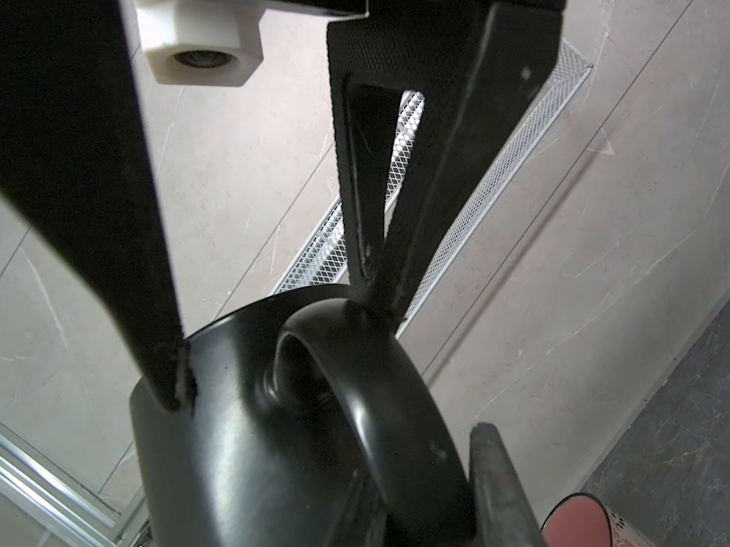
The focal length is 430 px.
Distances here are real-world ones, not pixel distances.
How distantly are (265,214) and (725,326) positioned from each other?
54.8 cm

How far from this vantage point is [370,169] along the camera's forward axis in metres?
0.11

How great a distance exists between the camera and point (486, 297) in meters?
0.53

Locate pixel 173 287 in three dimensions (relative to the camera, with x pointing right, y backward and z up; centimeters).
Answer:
(-2.9, -7.4, -0.1)

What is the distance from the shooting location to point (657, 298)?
0.48 meters

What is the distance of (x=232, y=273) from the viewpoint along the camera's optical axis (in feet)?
1.90

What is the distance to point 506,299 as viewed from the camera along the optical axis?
521mm

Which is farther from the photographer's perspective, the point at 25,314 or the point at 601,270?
the point at 25,314

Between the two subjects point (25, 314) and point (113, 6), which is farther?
point (25, 314)

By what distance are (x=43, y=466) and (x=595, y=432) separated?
717mm

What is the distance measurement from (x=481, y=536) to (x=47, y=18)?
0.260ft

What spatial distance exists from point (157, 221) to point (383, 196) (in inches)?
2.38

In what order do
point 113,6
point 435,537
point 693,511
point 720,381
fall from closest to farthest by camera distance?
point 113,6, point 435,537, point 693,511, point 720,381

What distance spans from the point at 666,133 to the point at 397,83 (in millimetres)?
518

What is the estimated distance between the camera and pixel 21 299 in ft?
2.10

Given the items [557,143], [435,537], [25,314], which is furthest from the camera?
[25,314]

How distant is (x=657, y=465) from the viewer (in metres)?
0.42

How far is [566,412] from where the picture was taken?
0.53m

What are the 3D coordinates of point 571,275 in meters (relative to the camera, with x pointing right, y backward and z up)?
(0.258, -0.498, -0.002)

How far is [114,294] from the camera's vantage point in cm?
7.0

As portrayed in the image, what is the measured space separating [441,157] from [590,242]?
0.49 metres

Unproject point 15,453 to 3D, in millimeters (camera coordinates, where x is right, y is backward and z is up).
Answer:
(-438, -671, -209)
